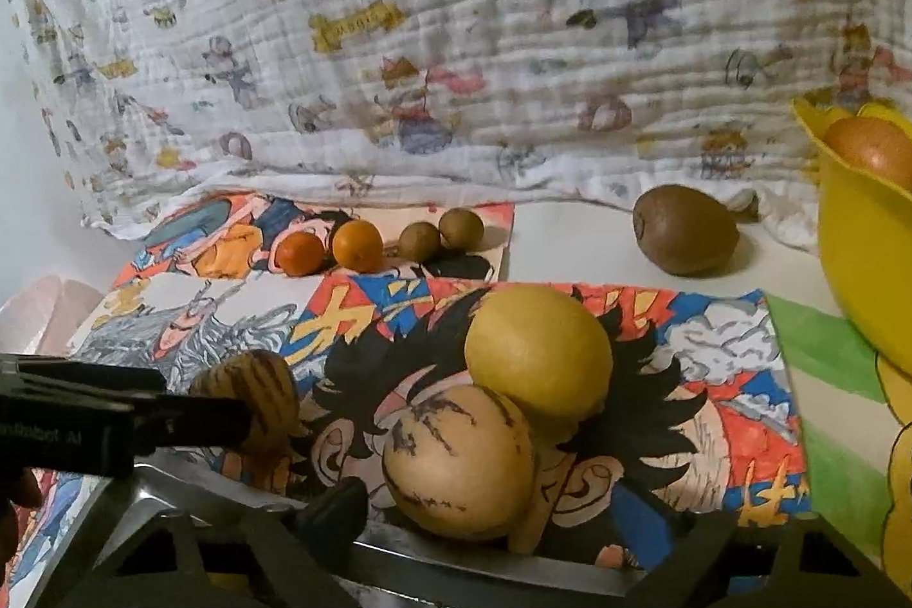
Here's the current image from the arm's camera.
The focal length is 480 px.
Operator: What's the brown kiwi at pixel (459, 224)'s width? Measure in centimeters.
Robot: 2.9 centimeters.
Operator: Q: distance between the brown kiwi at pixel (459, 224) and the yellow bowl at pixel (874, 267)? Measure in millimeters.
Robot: 240 millimeters.
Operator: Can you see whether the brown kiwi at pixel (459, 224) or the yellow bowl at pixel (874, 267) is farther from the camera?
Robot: The brown kiwi.
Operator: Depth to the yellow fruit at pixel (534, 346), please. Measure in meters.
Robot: 0.172 meters.
